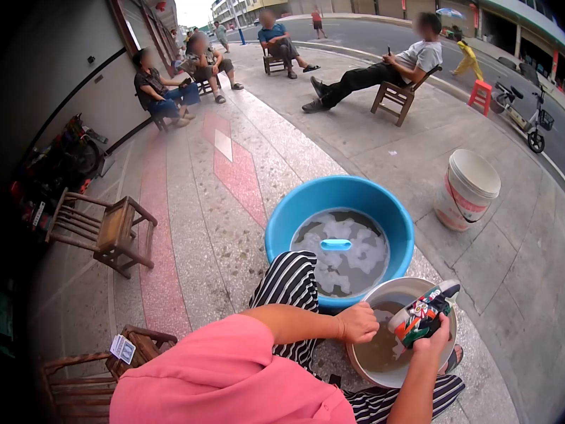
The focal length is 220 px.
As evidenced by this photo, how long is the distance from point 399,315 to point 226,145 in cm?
160.5

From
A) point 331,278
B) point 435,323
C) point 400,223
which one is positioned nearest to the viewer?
point 435,323

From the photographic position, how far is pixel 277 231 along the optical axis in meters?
0.842

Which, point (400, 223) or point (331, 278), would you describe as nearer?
point (400, 223)

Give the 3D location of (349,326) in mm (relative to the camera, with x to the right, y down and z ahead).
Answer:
(145, 248, 408)

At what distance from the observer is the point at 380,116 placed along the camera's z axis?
5.474ft

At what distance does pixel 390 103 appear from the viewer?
182.3 centimetres

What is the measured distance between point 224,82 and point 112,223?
2.616 m

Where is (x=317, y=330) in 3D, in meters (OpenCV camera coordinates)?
(0.067, 0.229, 0.372)

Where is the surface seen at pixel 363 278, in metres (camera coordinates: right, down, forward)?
(0.329, 0.268, 0.809)

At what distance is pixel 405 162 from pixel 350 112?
31.55 inches

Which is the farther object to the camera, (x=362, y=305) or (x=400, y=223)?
(x=400, y=223)

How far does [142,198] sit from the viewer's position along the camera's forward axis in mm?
1515

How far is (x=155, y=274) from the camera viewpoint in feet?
3.465

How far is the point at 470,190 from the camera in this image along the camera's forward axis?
26.65 inches

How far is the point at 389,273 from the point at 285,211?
48.6cm

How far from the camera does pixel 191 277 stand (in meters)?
1.003

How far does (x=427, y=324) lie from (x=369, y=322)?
0.140 m

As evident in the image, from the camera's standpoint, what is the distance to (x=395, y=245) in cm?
77.9

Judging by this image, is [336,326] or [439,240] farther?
[439,240]

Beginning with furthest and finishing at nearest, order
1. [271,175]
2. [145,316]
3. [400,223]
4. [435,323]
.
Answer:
[271,175], [145,316], [400,223], [435,323]

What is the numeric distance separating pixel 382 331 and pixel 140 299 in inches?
48.07

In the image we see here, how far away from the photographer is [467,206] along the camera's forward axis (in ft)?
2.334
